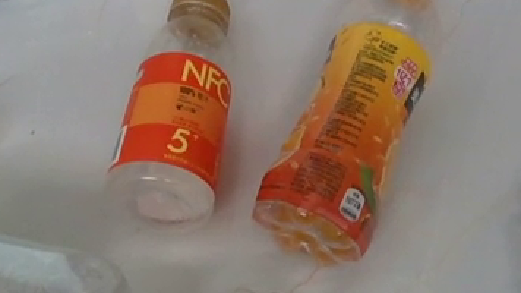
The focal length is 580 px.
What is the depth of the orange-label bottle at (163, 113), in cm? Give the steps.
Actual span ≈ 5.3 cm
Edge pixels: (127, 107), (224, 125)
Span in the image = √((224 - 127)² + (125 - 107)²) = 99 px
Distance from the camera = focal length × actual span / span in the image = 580 × 5.3 / 99 = 31.1 cm
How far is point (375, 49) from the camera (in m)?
0.320
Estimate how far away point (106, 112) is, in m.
0.380
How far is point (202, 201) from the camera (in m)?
0.302
